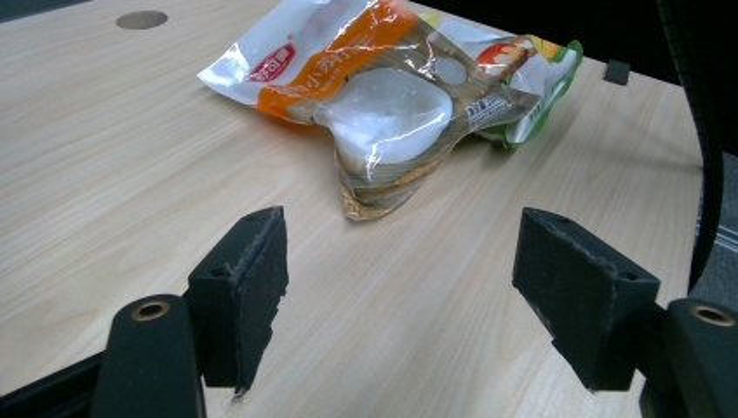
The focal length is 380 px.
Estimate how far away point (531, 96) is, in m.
0.260
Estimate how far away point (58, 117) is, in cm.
27.7
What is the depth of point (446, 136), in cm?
23.5
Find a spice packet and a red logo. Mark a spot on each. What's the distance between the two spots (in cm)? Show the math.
Spice packet: at (342, 65), depth ~ 27.8 cm
Red logo: at (272, 65), depth ~ 29.7 cm
Difference in the image plane ~ 5.7 cm
Depth difference = 29.7 - 27.8 = 1.9 cm
Straight-line distance = sqrt(difference in the image plane**2 + depth difference**2) = sqrt(5.7**2 + 1.9**2) = 6.0 cm
